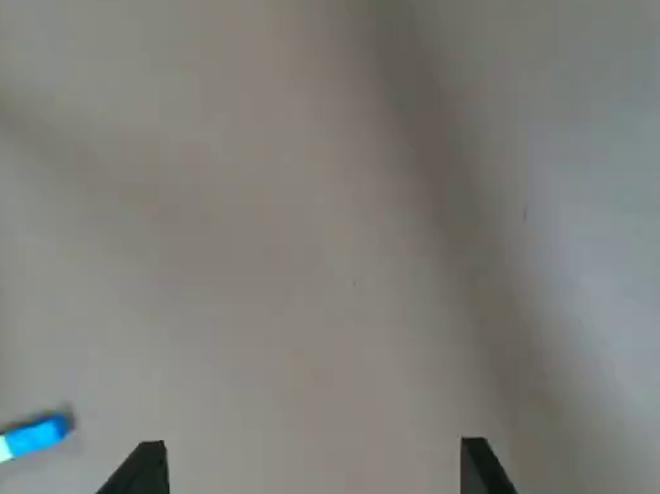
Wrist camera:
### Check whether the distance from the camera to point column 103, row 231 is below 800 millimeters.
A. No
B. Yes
B

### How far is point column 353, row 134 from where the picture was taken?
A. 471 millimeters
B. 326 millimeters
A

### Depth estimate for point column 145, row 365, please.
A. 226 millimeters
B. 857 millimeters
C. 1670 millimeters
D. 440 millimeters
D

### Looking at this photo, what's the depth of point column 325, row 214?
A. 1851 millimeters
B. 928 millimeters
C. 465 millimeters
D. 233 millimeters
C

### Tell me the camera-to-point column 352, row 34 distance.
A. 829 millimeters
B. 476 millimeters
B

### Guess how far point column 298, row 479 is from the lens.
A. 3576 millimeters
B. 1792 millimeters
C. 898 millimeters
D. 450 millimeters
D

